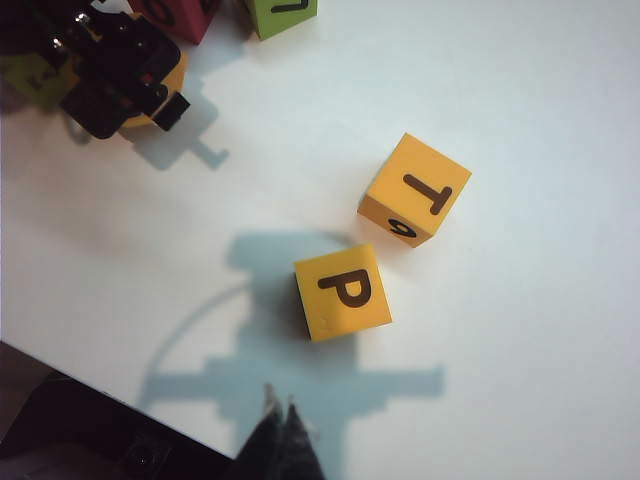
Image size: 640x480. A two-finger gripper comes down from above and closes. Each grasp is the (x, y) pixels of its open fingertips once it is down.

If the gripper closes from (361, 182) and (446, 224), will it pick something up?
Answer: Yes

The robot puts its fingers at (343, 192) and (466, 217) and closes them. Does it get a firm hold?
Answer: Yes

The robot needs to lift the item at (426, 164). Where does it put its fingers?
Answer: [[365, 168], [452, 224]]

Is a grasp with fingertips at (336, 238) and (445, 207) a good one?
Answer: No

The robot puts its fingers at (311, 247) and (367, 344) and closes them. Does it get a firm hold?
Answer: Yes

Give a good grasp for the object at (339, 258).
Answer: [[286, 307], [390, 281]]

